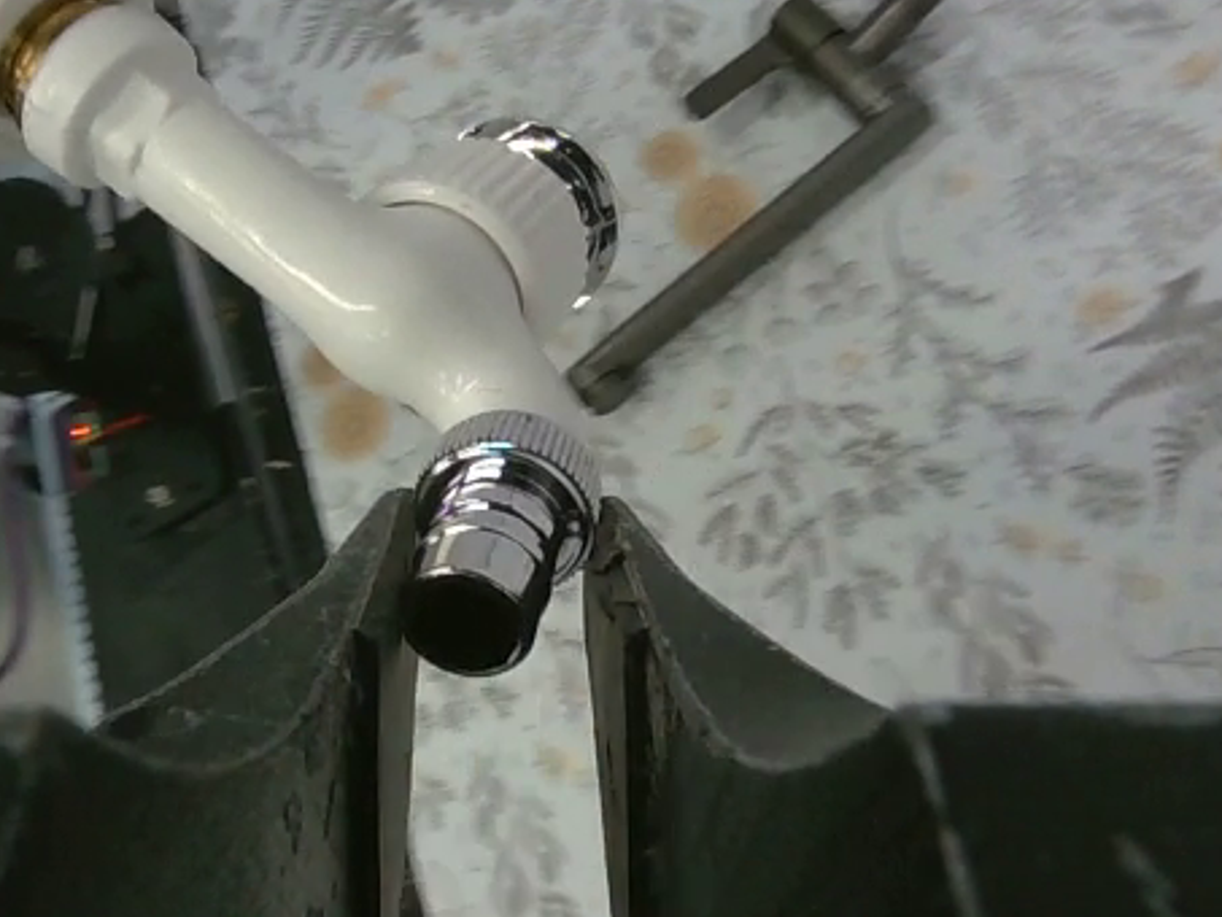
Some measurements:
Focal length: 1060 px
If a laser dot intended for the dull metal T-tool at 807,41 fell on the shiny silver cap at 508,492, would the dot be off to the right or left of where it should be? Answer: Left.
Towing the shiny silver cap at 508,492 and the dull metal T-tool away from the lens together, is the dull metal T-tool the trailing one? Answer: No.
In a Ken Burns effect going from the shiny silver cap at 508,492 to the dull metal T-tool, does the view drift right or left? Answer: Right.
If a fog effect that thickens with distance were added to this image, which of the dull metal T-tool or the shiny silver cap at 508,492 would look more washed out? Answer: The dull metal T-tool.
